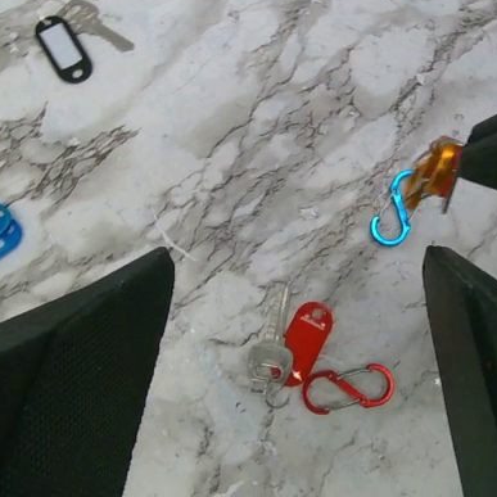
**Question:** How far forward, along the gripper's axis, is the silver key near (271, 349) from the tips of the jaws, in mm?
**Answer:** about 31 mm

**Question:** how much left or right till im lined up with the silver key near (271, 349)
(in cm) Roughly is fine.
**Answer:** 2 cm left

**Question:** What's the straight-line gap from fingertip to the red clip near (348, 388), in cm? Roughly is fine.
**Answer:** about 15 cm

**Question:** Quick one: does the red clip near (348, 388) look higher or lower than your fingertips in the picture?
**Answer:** lower

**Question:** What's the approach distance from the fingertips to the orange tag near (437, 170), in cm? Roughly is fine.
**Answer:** about 4 cm

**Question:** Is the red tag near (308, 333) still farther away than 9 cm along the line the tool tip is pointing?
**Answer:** no

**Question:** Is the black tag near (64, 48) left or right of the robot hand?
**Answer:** left

